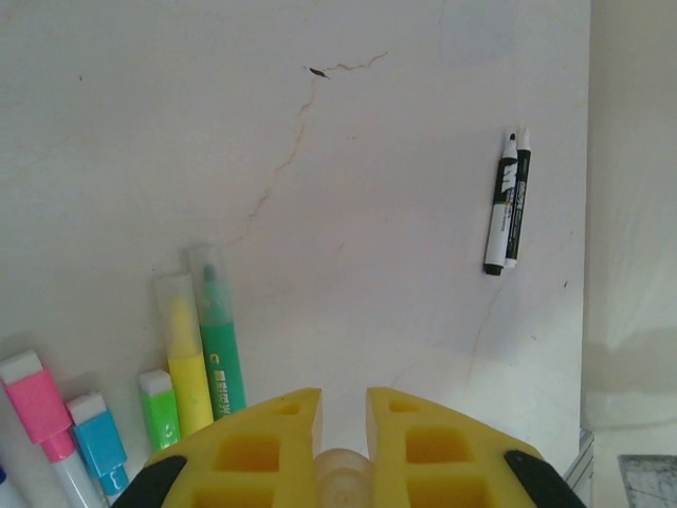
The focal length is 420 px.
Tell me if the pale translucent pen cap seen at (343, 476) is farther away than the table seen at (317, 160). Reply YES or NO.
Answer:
NO
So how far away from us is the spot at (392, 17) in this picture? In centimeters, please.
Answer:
27.2 cm
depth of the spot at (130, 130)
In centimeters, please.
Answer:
16.8 cm
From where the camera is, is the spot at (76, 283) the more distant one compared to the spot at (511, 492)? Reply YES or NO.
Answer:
YES
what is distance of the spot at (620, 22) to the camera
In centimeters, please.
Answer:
54.3 cm
